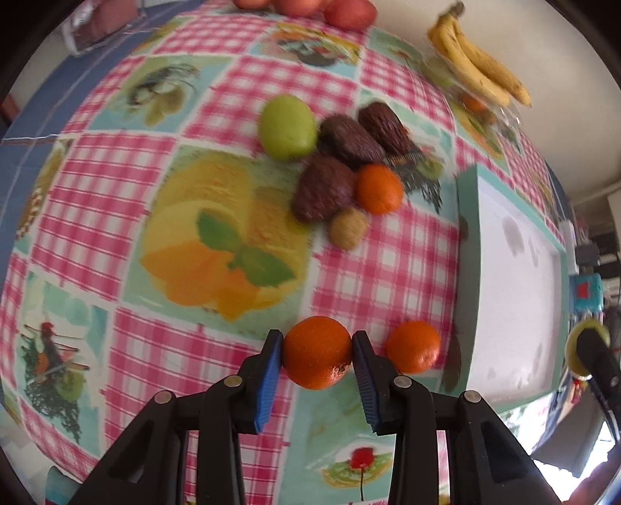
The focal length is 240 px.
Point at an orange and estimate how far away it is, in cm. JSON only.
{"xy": [316, 351], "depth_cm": 10.8}
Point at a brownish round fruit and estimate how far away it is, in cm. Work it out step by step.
Position in the image: (348, 228)
Edge pixels: (336, 246), (359, 210)
Span in the image = sqrt((359 - 336)^2 + (246 - 210)^2) = 43 px
Actual span: about 2.5 cm
Distance = focal length * actual span / span in the image = 240 * 2.5 / 43 = 14.0 cm
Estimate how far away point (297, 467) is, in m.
0.12
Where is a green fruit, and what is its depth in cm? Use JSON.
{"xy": [287, 127], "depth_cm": 12.1}
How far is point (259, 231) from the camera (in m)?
0.14
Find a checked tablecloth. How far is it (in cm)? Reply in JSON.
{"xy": [128, 186], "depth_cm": 11.9}
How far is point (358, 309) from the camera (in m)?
0.15
